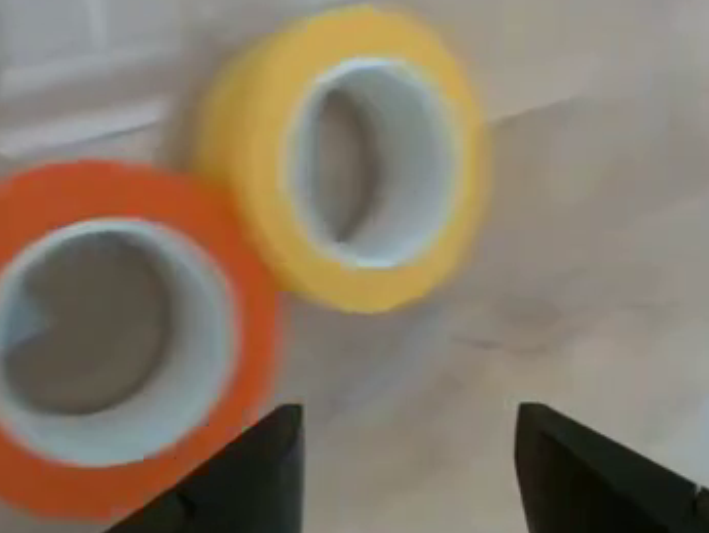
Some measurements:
1. Is the gripper located left or right of the orange tape seen at <85, 353> in the camera view?
right
2. Using the wrist camera's axes, express the position of the orange tape seen at <85, 353> relative to the yellow tape seen at <351, 148> as left/right, up/down and forward/back distances. Give it in inches.
2.2 in to the left, 1.9 in down and 1.1 in back
